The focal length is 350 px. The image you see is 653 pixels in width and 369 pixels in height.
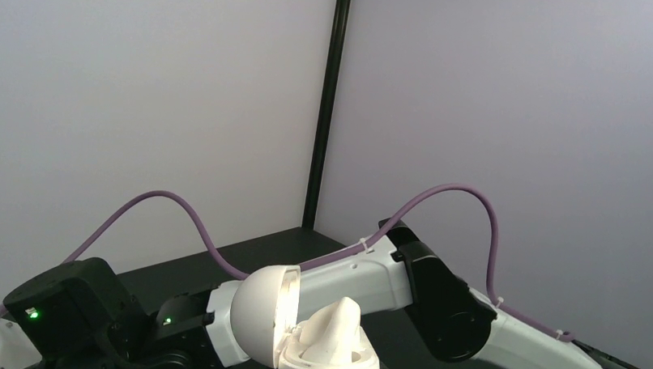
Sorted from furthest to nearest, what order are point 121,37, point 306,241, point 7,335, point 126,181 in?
1. point 306,241
2. point 126,181
3. point 121,37
4. point 7,335

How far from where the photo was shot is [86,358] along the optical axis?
284mm

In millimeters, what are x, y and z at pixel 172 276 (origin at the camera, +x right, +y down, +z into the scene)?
(-320, 191, 728)

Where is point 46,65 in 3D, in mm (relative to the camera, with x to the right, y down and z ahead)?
(-429, -182, 537)

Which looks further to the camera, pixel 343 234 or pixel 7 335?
pixel 343 234

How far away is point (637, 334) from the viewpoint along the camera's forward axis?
2.148 ft

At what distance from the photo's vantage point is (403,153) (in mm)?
912

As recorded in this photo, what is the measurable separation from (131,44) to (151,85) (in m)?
0.08

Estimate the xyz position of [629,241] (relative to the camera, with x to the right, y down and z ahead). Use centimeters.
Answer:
(56.7, 10.7, 65.1)

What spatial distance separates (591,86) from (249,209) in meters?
0.80

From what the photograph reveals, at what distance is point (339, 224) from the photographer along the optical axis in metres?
1.06

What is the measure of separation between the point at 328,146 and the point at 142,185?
0.54 meters

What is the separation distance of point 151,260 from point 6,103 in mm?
388

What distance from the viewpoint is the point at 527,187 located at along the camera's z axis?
0.74 metres

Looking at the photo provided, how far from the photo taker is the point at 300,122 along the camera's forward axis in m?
1.00

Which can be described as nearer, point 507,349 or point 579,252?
point 507,349

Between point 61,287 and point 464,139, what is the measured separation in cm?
78.1

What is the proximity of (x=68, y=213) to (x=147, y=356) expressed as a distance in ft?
1.52

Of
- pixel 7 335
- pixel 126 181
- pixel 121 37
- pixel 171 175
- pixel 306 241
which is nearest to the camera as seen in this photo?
pixel 7 335

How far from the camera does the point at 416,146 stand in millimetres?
890

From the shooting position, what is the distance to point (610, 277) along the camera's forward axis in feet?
2.20

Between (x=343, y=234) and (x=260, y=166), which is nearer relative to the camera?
(x=260, y=166)

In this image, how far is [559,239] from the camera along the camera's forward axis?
2.355 feet
